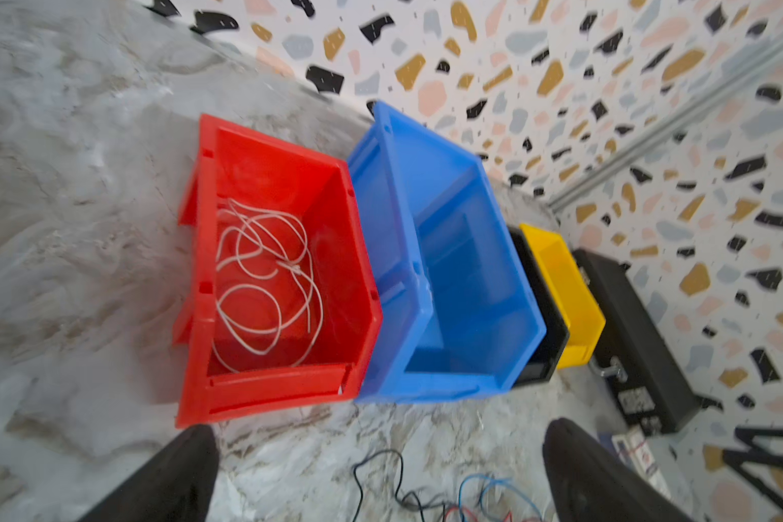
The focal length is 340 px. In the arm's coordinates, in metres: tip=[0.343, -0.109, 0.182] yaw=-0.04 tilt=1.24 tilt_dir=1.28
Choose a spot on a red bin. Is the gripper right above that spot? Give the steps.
Red bin: pixel (254, 170)
Where the gripper would land: (211, 496)
Error right in the image ≈ -0.040 m, after correcting for the viewing angle (in raw pixels, the point is right of the landing spot)
Error up in the image ≈ 0.198 m
Image right, in the arm's axes = (cos(yaw), sin(yaw)) = (cos(-0.04), sin(-0.04)) = (0.999, -0.040)
Image up, in the arm's axes = (-sin(yaw), cos(yaw)) = (0.040, 0.999)
Move = error right · image right + error up · image up = -0.040 · (0.999, -0.040) + 0.198 · (0.040, 0.999) = (-0.032, 0.199) m
Target = tip + move = (0.343, -0.109) + (-0.032, 0.199) = (0.311, 0.090) m
Length of the move = √((-0.032)² + 0.199²) = 0.202 m
Lined up (within 0.02 m)? 0.202 ≥ 0.02, so no
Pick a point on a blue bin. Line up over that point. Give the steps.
Blue bin: pixel (461, 335)
Where the gripper would land: (211, 496)
Error right in the image ≈ 0.208 m
Error up in the image ≈ 0.140 m
Image right, in the arm's axes = (cos(yaw), sin(yaw)) = (cos(-0.04), sin(-0.04)) = (0.999, -0.040)
Image up, in the arm's axes = (-sin(yaw), cos(yaw)) = (0.040, 0.999)
Move = error right · image right + error up · image up = 0.208 · (0.999, -0.040) + 0.140 · (0.040, 0.999) = (0.213, 0.132) m
Target = tip + move = (0.343, -0.109) + (0.213, 0.132) = (0.556, 0.023) m
Length of the move = √(0.213² + 0.132²) = 0.251 m
Already lined up (within 0.02 m)? 0.251 ≥ 0.02, so no
